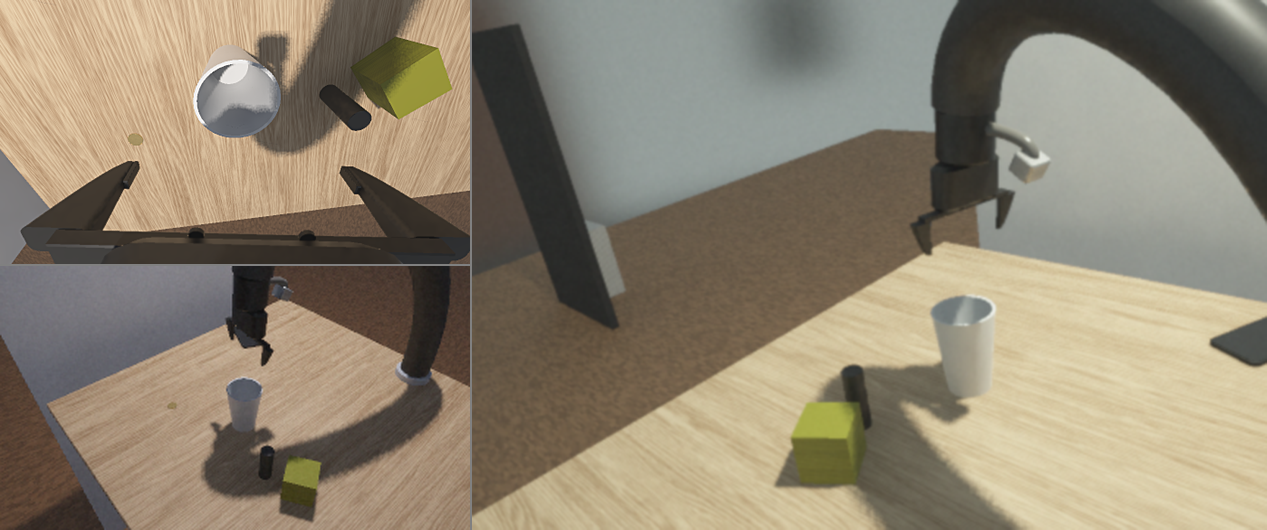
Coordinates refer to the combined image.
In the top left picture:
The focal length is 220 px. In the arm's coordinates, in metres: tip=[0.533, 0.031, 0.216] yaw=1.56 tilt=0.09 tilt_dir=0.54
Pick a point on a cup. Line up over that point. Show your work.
Cup: pixel (235, 94)
Spot straight below the gripper: (224, 60)
Error right in the image ≈ 0.014 m
Error up in the image ≈ -0.034 m
Image right, in the arm's axes = (cos(yaw), sin(yaw)) = (cos(1.56), sin(1.56)) = (0.011, 1.000)
Image up, in the arm's axes = (-sin(yaw), cos(yaw)) = (-1.000, 0.011)
Move = error right × image right + error up × image up = 0.014 × (0.011, 1.000) + (-0.034) × (-1.000, 0.011) = (0.034, 0.014) m
Goal = tip + move = (0.533, 0.031) + (0.034, 0.014) = (0.567, 0.045) m
Distance to move = √(0.034² + 0.014²) = 0.037 m
Lined up already (within 0.02 m)? 0.037 ≥ 0.02, so no
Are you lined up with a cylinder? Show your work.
Cylinder: pixel (345, 108)
Spot straight below the gripper: (224, 60)
Error right in the image ≈ 0.142 m
Error up in the image ≈ -0.037 m
Image right, in the arm's axes = (cos(yaw), sin(yaw)) = (cos(1.56), sin(1.56)) = (0.011, 1.000)
Image up, in the arm's axes = (-sin(yaw), cos(yaw)) = (-1.000, 0.011)
Move = error right × image right + error up × image up = 0.142 × (0.011, 1.000) + (-0.037) × (-1.000, 0.011) = (0.039, 0.142) m
Goal = tip + move = (0.533, 0.031) + (0.039, 0.142) = (0.572, 0.173) m
Distance to move = √(0.039² + 0.142²) = 0.147 m
Lined up (within 0.02 m)? 0.147 ≥ 0.02, so no
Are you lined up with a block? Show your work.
Block: pixel (402, 76)
Spot straight below the gripper: (224, 60)
Error right in the image ≈ 0.194 m
Error up in the image ≈ 0.002 m
Image right, in the arm's axes = (cos(yaw), sin(yaw)) = (cos(1.56), sin(1.56)) = (0.011, 1.000)
Image up, in the arm's axes = (-sin(yaw), cos(yaw)) = (-1.000, 0.011)
Move = error right × image right + error up × image up = 0.194 × (0.011, 1.000) + 0.002 × (-1.000, 0.011) = (0.000, 0.194) m
Goal = tip + move = (0.533, 0.031) + (0.000, 0.194) = (0.533, 0.225) m
Distance to move = √(0.000² + 0.194²) = 0.194 m
Lined up (within 0.02 m)? 0.194 ≥ 0.02, so no
